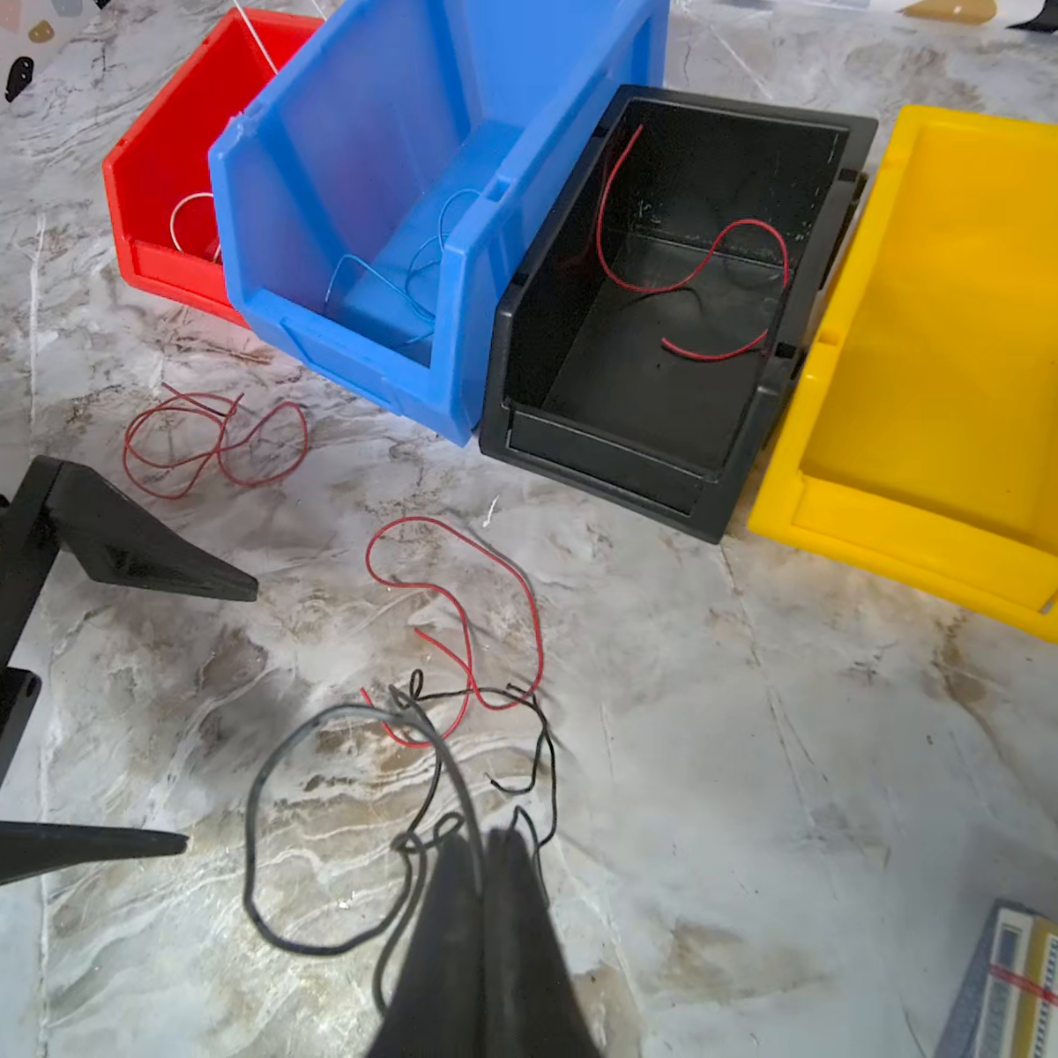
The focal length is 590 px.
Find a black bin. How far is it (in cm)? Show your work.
Position in the image: (736, 148)
Opposite edges: (589, 490), (741, 102)
Size in the image = sqrt((741 - 589)^2 + (490 - 102)^2) = 417 px
Physical size: about 18.4 cm
Depth = focal length * physical size / size in the image = 590 * 18.4 / 417 = 26.0 cm
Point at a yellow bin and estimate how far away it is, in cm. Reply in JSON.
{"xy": [1001, 453], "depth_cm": 27.0}
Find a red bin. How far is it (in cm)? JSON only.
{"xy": [160, 160], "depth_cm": 37.7}
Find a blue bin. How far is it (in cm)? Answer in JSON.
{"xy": [430, 115], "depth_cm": 38.0}
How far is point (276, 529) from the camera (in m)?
0.333
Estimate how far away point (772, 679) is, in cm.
25.6
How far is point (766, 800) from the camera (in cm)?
24.1
